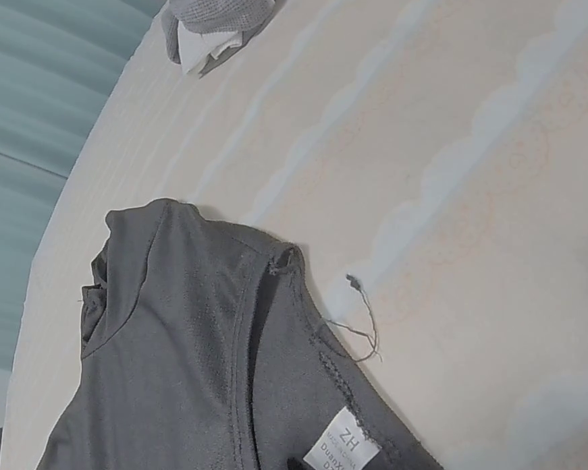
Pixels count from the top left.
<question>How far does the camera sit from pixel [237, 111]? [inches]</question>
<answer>approx. 10.3 inches</answer>
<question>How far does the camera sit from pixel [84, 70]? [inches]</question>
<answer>approx. 48.5 inches</answer>
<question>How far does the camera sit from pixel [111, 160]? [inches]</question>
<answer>approx. 23.2 inches</answer>
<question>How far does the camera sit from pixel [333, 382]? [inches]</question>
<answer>approx. 4.6 inches</answer>
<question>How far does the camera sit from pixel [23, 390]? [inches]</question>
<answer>approx. 22.9 inches</answer>
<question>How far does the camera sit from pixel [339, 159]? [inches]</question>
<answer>approx. 6.6 inches</answer>
